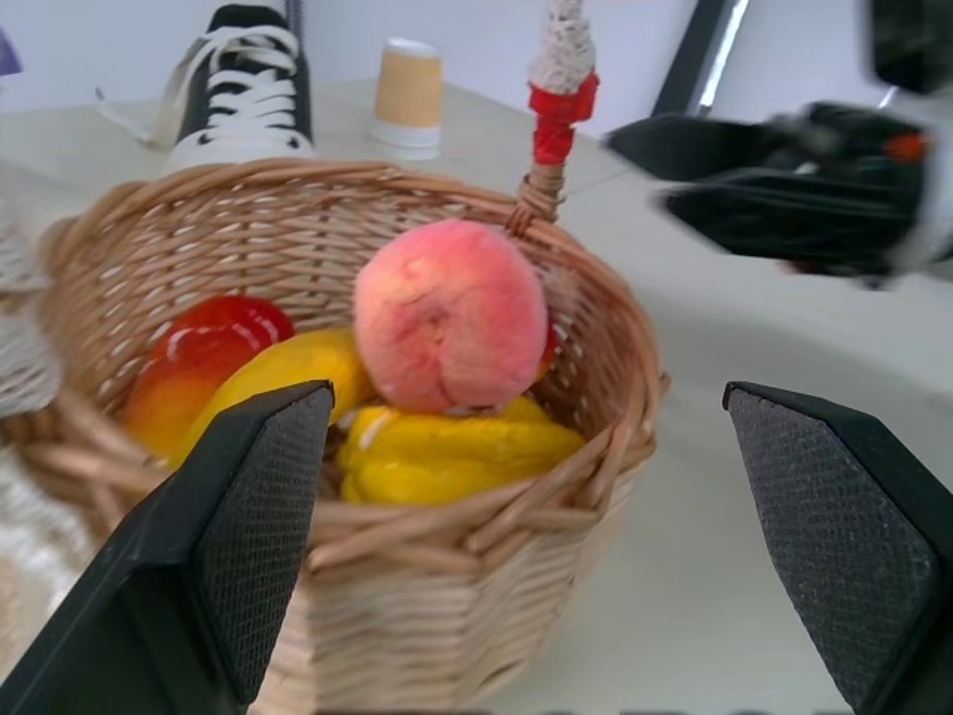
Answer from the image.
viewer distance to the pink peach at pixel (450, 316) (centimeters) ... 18.1
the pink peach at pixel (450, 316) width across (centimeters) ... 6.3
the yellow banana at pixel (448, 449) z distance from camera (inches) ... 7.4
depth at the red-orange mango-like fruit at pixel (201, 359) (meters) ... 0.209
